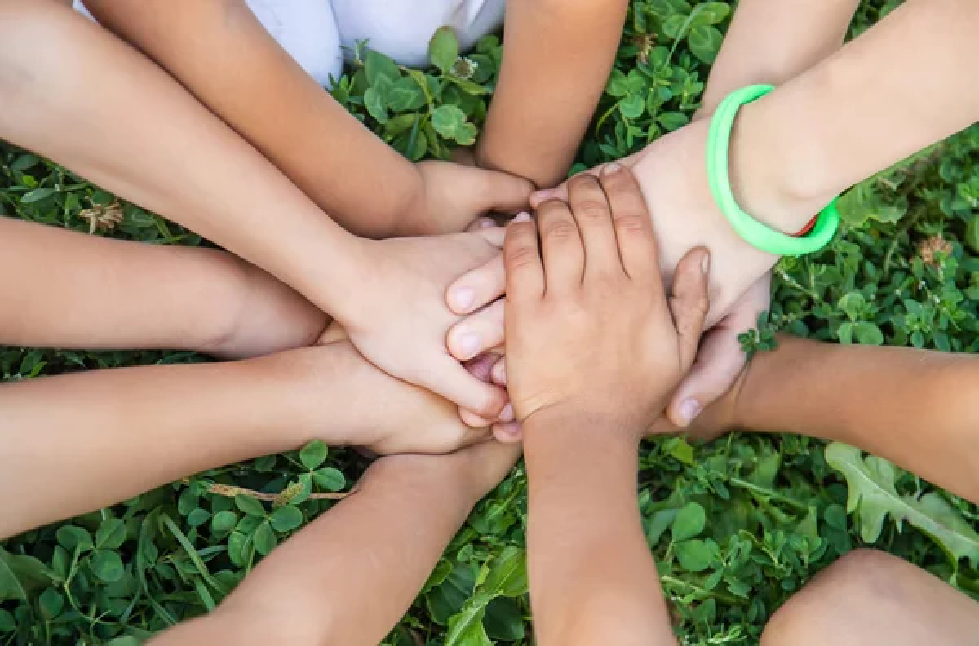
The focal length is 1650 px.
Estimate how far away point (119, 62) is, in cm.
55.8
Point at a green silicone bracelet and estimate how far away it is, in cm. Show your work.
Pixel: (726, 194)
Edge pixels: (713, 116), (797, 255)
Span in pixels = √((797 − 713)² + (255 − 116)²) = 162 px
Actual span ≈ 6.0 cm
Distance = focal length × actual span / span in pixels = 1650 × 6.0 / 162 = 61.1 cm
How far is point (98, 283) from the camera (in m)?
0.579
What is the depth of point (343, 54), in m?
0.700
